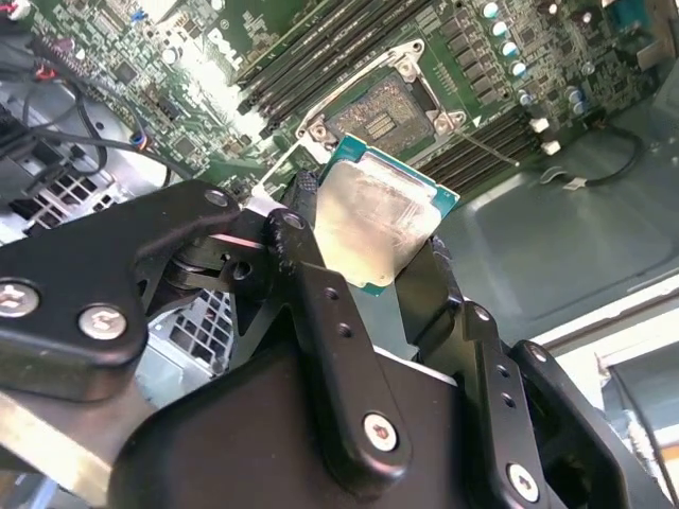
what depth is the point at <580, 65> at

approximately 26.7 cm

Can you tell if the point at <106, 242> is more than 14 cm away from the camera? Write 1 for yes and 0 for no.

0

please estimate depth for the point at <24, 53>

approximately 26.6 cm

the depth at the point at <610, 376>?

approximately 45.6 cm

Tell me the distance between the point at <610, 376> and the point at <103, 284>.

approximately 53.1 cm

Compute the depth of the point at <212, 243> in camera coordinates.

approximately 9.9 cm

